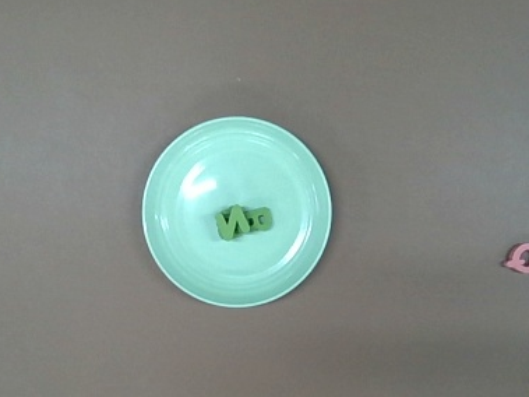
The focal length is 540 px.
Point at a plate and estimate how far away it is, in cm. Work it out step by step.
Pixel: (229, 162)
Endpoints: (143, 212), (331, 212)
Size in the image = 331 - 143 = 188 px
True size: about 20.0 cm
Depth = focal length * true size / size in the image = 540 * 20.0 / 188 = 57.4 cm
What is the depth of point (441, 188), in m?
0.583
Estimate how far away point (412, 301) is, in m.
0.599
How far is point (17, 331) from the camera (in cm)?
62.5
